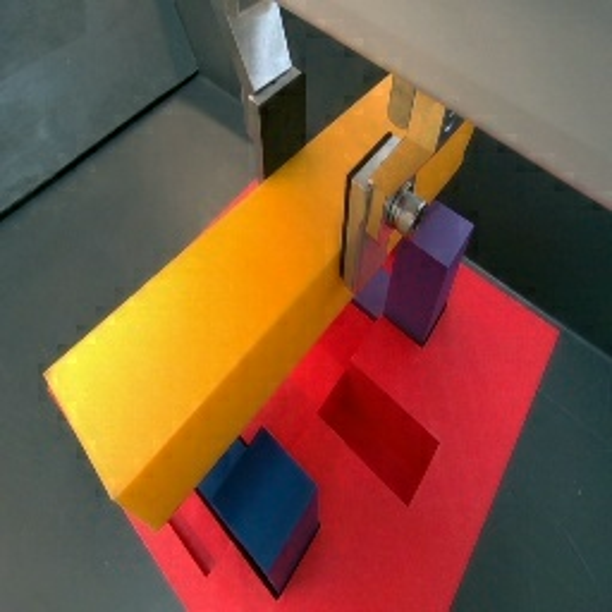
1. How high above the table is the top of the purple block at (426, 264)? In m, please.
Measured up from the table, the highest point of the purple block at (426, 264) is at 0.109 m.
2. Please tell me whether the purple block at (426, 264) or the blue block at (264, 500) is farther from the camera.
Of the purple block at (426, 264) and the blue block at (264, 500), the one farther from the camera is the purple block.
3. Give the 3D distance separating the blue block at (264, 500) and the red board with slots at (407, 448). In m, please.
From the blue block at (264, 500) to the red board with slots at (407, 448) it is 0.125 m.
